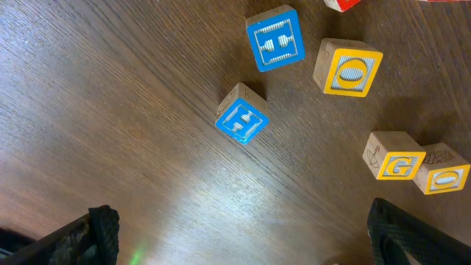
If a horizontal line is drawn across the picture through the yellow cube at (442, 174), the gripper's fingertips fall below it.
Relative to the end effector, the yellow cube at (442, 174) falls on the right.
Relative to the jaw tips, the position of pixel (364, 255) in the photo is lower.
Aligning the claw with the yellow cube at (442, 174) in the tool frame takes 0.172 meters right and 0.045 meters down.
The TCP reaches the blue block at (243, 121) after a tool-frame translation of 0.006 meters right, 0.003 meters up and 0.091 meters forward.
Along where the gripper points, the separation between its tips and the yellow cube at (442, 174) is 0.091 meters.
